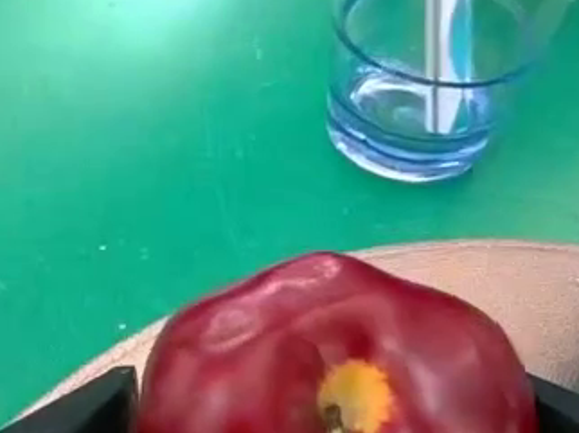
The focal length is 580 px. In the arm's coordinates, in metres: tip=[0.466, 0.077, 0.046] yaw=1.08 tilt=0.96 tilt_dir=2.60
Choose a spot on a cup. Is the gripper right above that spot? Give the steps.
Cup: at (445, 26)
Spot straight below the gripper: (311, 393)
Gap right in the image ≈ 0.044 m
Gap up in the image ≈ 0.111 m
Image right, in the arm's axes = (cos(yaw), sin(yaw)) = (cos(1.08), sin(1.08)) = (0.471, 0.882)
Image up, in the arm's axes = (-sin(yaw), cos(yaw)) = (-0.882, 0.471)
Move = gap right × image right + gap up × image up = 0.044 × (0.471, 0.882) + 0.111 × (-0.882, 0.471) = (-0.077, 0.091) m
New position = tip + move = (0.466, 0.077) + (-0.077, 0.091) = (0.389, 0.168) m
Distance to move = √((-0.077)² + 0.091²) = 0.119 m
Lined up (within 0.02 m)? 0.119 ≥ 0.02, so no
